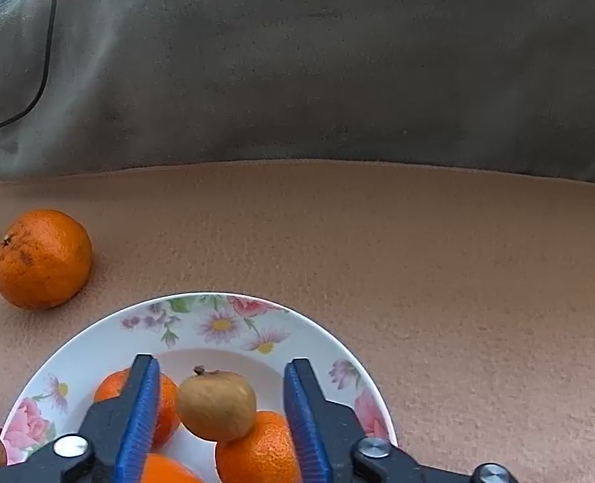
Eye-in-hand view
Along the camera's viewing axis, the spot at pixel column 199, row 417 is 13.1 cm out.
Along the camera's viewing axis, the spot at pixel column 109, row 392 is 15.8 cm out.
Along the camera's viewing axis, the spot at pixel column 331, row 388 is 16.6 cm out.
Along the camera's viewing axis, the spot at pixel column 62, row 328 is 23.0 cm out.
